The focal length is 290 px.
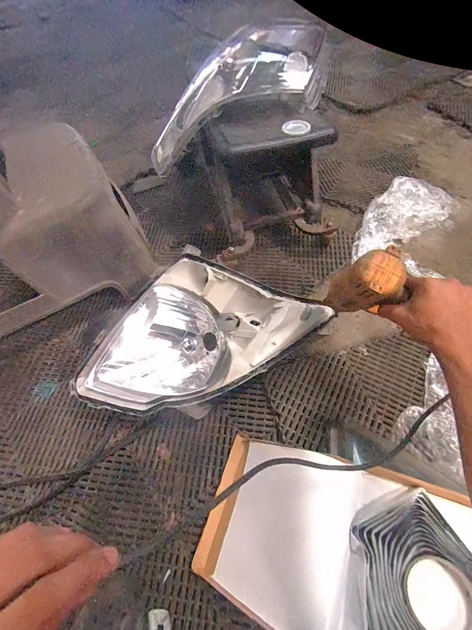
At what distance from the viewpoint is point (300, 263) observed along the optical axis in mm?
807

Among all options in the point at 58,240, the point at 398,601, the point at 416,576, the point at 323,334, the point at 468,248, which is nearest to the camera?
the point at 398,601

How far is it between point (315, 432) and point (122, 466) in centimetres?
39.9

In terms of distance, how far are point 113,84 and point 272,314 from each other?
4.642 feet

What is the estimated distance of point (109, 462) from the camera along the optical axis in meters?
0.60

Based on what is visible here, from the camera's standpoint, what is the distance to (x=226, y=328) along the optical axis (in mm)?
616

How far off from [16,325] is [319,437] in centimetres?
69.7

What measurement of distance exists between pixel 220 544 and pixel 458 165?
1170 mm

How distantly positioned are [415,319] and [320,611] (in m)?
0.39

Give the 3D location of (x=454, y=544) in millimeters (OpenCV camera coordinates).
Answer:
(283, 298, 382)

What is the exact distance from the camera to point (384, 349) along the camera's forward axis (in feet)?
2.22

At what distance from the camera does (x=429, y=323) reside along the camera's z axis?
0.38m

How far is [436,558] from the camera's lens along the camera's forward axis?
0.40 meters

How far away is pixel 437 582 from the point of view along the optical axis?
38.7cm

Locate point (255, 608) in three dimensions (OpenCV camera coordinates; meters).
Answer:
(0.027, 0.406, 0.404)

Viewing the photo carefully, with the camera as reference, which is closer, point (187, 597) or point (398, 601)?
point (398, 601)

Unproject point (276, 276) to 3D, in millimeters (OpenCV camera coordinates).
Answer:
(109, -103, 789)

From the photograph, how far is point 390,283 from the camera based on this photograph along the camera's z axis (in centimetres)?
40.4

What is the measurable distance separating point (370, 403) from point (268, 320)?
0.28 metres

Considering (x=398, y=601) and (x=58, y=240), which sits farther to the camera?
(x=58, y=240)

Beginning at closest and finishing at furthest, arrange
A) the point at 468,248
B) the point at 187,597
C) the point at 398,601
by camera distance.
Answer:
the point at 398,601, the point at 187,597, the point at 468,248

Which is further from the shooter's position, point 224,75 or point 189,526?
point 224,75

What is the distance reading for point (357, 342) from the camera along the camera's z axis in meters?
0.69
